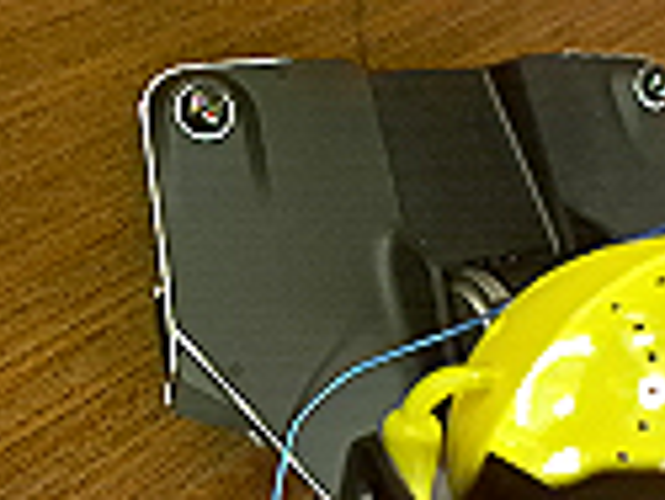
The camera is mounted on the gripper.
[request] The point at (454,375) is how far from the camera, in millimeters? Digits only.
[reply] 137
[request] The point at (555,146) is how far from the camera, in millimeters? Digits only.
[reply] 546
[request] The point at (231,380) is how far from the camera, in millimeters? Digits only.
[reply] 388
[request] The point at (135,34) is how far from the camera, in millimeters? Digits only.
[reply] 716
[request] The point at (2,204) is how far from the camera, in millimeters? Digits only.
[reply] 648
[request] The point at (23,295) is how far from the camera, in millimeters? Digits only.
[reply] 643
